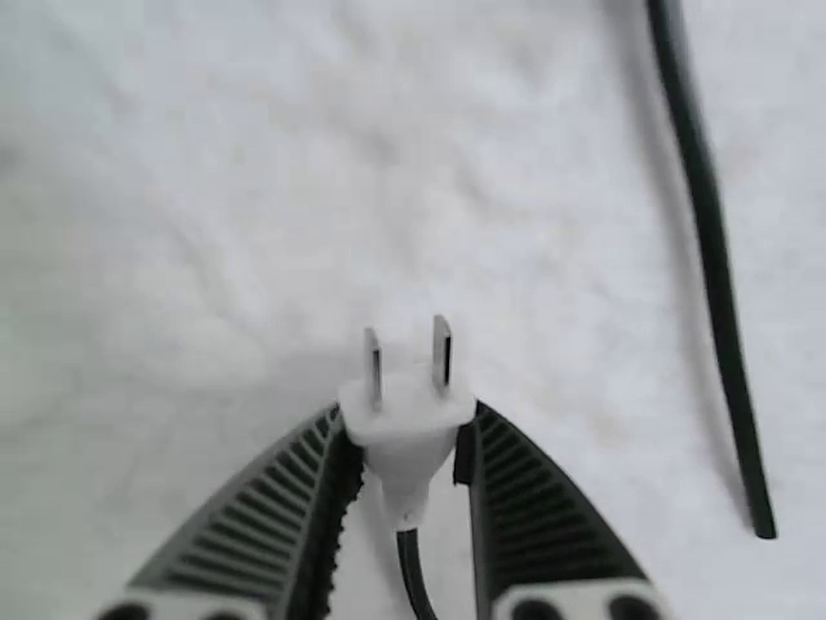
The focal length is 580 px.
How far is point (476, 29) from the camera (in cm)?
10.4
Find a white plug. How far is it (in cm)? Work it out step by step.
Location: (405, 416)
Edge pixels: (353, 441), (473, 399)
Size in the image = √((473 - 353)² + (441 - 399)²) = 127 px
Real size ≈ 2.5 cm
Depth = focal length · real size / size in the image = 580 · 2.5 / 127 = 11.4 cm
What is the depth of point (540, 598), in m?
0.08
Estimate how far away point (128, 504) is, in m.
0.15
